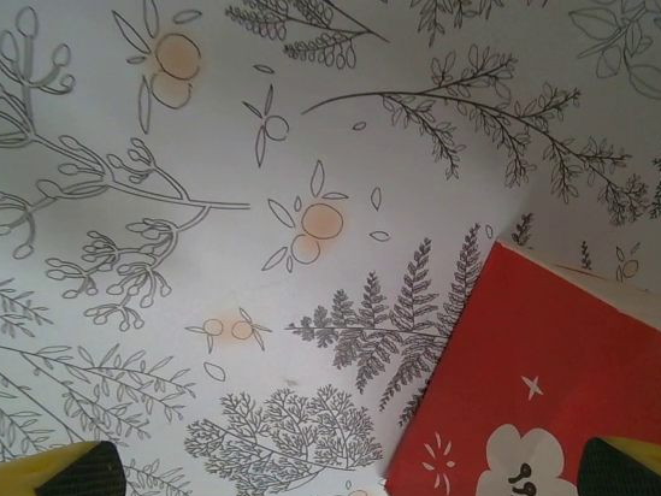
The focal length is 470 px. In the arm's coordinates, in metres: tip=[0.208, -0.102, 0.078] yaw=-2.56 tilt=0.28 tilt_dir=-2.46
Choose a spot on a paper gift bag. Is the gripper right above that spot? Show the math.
Paper gift bag: at (562, 355)
Spot straight below the gripper: (289, 313)
Offset right in the picture ≈ 0.067 m
Offset up in the picture ≈ -0.001 m
Picture right, in the arm's axes = (cos(yaw), sin(yaw)) = (cos(-2.56), sin(-2.56)) = (-0.836, -0.549)
Picture up, in the arm's axes = (-sin(yaw), cos(yaw)) = (0.549, -0.836)
Move = offset right × picture right + offset up × picture up = 0.067 × (-0.836, -0.549) + (-0.001) × (0.549, -0.836) = (-0.057, -0.036) m
Goal = tip + move = (0.208, -0.102) + (-0.057, -0.036) = (0.151, -0.138) m
Distance to move = √((-0.057)² + (-0.036)²) = 0.067 m
Lined up (within 0.02 m)? 0.067 ≥ 0.02, so no
